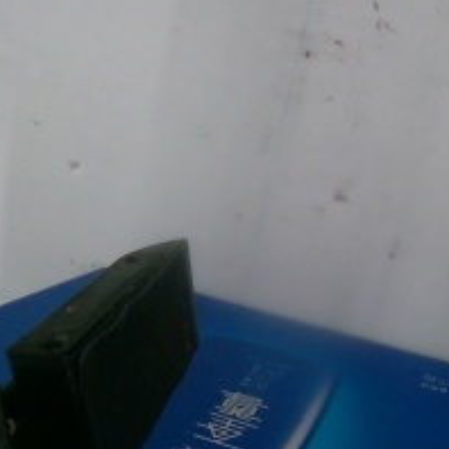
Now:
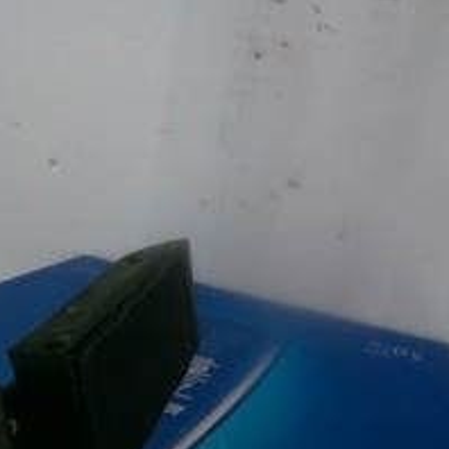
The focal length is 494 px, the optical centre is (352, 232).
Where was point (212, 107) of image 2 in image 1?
[254, 110]
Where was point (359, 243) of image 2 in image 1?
[411, 264]
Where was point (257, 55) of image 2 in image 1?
[307, 54]
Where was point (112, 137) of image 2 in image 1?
[141, 139]
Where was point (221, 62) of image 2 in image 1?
[266, 60]
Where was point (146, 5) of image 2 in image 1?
out of view
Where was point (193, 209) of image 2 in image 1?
[228, 221]
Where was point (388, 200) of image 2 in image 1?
[446, 218]
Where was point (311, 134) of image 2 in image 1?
[364, 143]
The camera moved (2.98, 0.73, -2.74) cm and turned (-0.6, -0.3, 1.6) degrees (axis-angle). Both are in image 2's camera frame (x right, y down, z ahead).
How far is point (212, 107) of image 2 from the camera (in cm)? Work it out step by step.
Match in image 1: (254, 110)
Lens distortion: small
Without the rotation = (254, 110) rotated by (0.6, 0.3, -1.6) degrees = (253, 107)
Disparity in x = 253 − 212 = 41 px
Pixels from centre = 253 − 352 = -99 px
Depth = (focal length × move right − pixels from centre × move ahead) / disparity = (494 × 2.98 − (-99) × (-2.74)) / 41 = (1472.12 − 271.26) / 41 = 1200.86 / 41 = 29.3 cm
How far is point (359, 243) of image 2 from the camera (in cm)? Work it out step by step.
Match in image 1: (411, 264)
Lens distortion: small
Without the rotation = (411, 264) rotated by (0.6, 0.3, -1.6) degrees = (414, 257)
Disparity in x = 414 − 359 = 55 px
Pixels from centre = 414 − 352 = 62 px
Depth = (focal length × move right − pixels from centre × move ahead) / disparity = (494 × 2.98 − 62 × (-2.74)) / 55 = (1472.12 − (-169.88)) / 55 = 1642 / 55 = 29.9 cm
